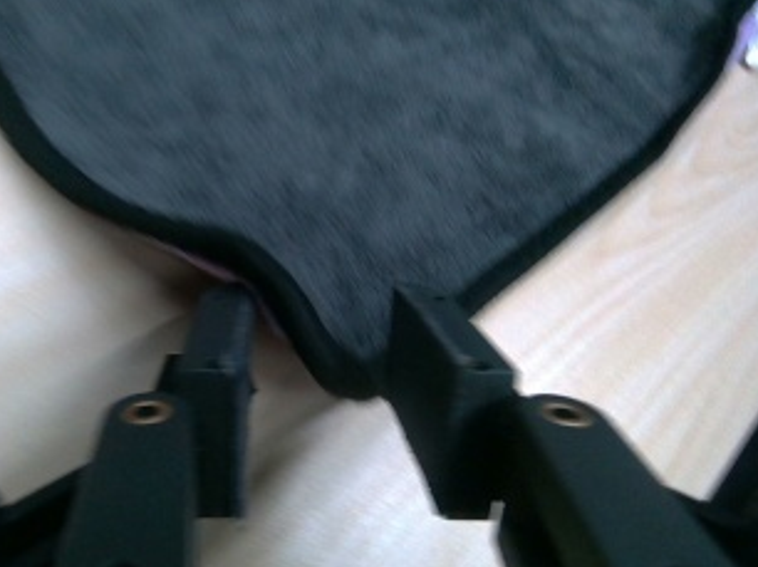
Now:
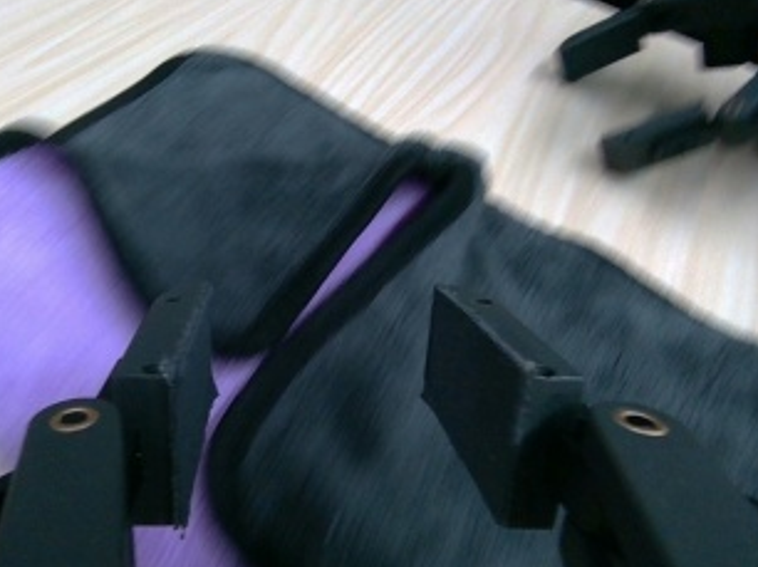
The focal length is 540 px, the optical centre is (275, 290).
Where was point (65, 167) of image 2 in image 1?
out of view
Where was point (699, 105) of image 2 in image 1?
out of view
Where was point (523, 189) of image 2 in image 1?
out of view
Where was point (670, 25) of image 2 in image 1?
out of view
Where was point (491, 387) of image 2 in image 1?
on the gripper
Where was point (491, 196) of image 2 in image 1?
out of view
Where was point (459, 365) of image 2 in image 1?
on the gripper
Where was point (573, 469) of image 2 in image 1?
on the gripper
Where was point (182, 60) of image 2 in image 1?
out of view
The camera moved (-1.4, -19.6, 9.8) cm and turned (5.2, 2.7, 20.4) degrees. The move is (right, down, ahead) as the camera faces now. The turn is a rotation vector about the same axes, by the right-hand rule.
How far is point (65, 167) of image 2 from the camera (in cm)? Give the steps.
Same point in image 1: out of view, so can't triangulate
Depth by eye ≈ 19.8 cm
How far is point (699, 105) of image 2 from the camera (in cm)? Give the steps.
Same point in image 1: out of view, so can't triangulate
Depth by eye ≈ 22.8 cm
